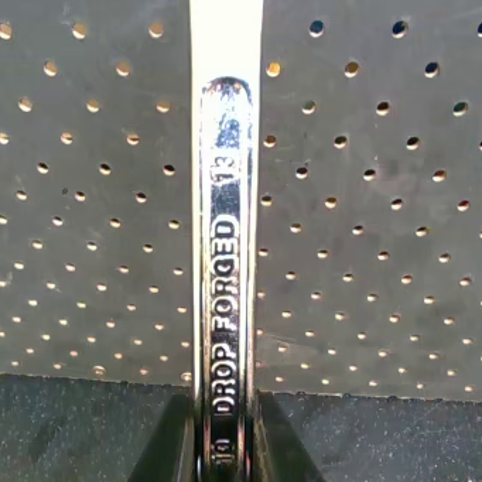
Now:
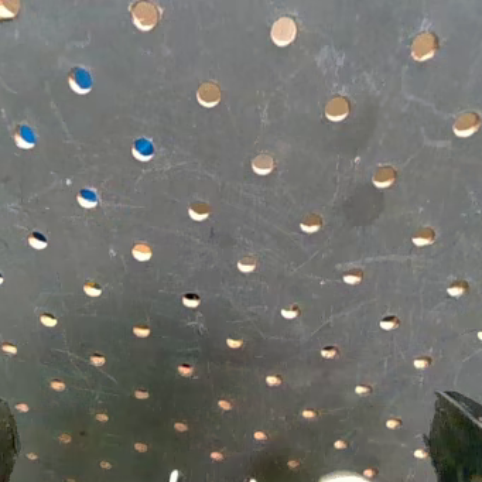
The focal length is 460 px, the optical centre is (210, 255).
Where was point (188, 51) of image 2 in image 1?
out of view
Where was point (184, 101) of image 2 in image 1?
out of view
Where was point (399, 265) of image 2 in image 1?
out of view
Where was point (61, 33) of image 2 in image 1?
out of view
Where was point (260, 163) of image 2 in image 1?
out of view
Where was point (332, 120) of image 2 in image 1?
out of view
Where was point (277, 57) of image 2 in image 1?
out of view
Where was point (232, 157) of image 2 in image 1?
out of view
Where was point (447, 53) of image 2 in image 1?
out of view
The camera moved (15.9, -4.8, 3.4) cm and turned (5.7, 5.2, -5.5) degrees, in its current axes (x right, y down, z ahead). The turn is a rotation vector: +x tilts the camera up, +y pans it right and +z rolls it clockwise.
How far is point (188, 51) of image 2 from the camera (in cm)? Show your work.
Same point in image 1: out of view, so can't triangulate
Estimated depth ~ 9.1 cm
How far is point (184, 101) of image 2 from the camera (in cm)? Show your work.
Same point in image 1: out of view, so can't triangulate
Estimated depth ~ 9.5 cm
